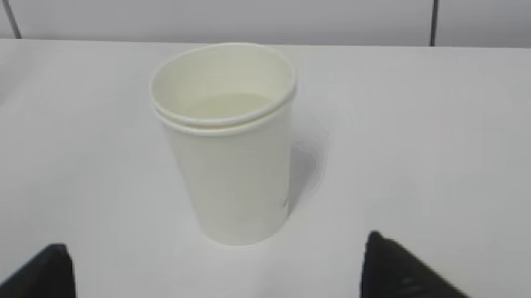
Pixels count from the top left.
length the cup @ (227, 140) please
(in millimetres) Approximately 105 mm
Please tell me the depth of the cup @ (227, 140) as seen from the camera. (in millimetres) Approximately 240 mm
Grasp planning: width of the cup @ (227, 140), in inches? Approximately 2.3 in
